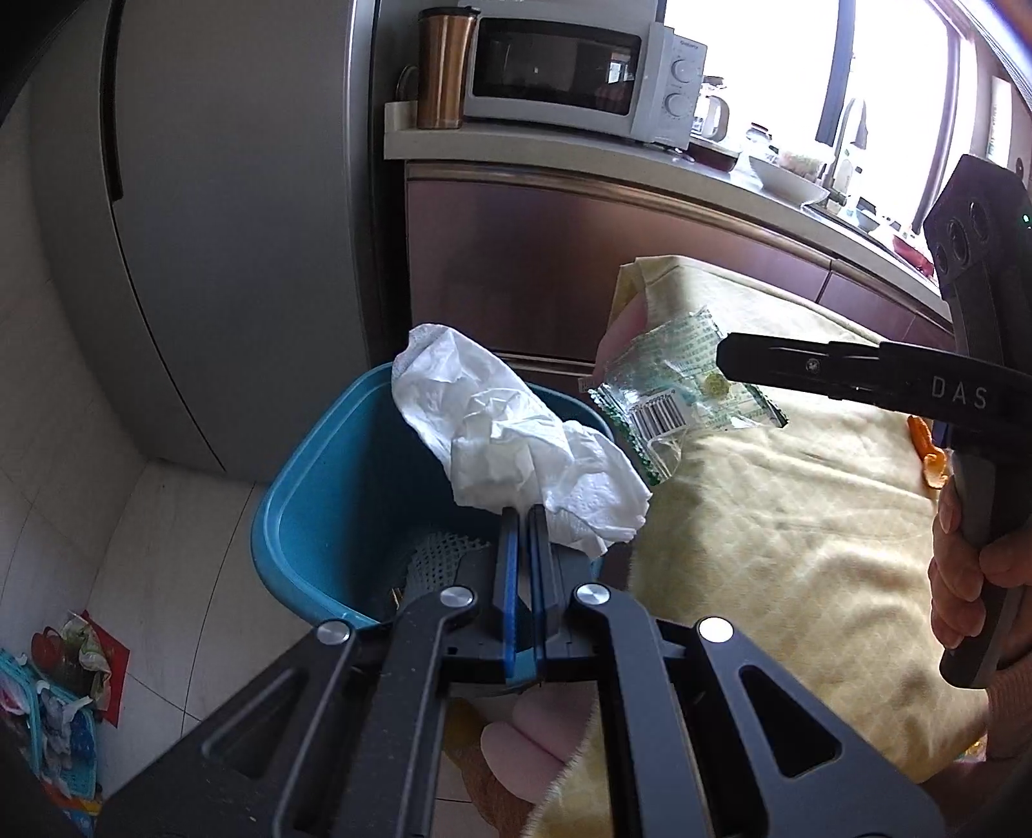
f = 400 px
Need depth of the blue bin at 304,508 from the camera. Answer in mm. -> 221 mm
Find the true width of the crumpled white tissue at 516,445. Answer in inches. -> 1.6 in
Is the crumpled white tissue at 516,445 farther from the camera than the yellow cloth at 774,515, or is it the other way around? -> The yellow cloth
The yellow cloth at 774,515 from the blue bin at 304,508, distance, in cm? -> 26.8 cm
